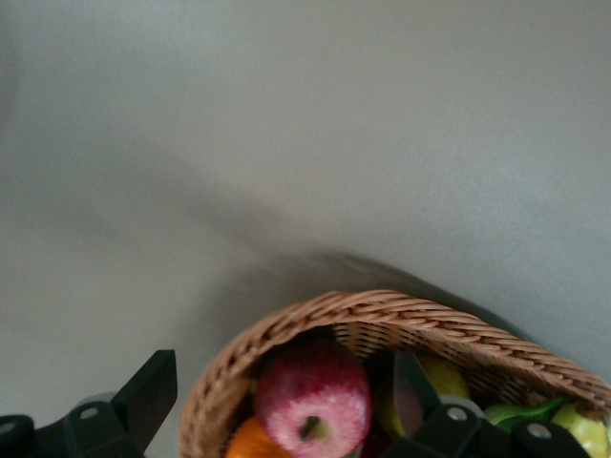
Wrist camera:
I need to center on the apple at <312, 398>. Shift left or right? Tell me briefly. Right, I think.
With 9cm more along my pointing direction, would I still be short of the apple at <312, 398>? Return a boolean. false
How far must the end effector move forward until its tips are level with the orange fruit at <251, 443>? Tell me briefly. Around 8.0cm to go.
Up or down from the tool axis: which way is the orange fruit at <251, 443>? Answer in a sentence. Shift down.
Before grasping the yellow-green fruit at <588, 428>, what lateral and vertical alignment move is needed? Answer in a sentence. Correction is 19.8cm right and 7.6cm down.
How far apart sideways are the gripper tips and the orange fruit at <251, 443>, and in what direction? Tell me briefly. Estimate: 2.9cm left.
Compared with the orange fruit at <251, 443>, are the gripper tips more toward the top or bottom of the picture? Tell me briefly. The gripper tips are nearer the top of the picture than the orange fruit at <251, 443>.
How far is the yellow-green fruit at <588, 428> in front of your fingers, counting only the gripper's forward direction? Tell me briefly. 7.7cm.
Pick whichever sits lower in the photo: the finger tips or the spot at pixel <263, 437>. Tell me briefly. In the photo, the spot at pixel <263, 437> appears lower than the finger tips.
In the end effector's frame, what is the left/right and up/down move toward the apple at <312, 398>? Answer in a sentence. The gripper should go 1.3cm right and 3.7cm down.
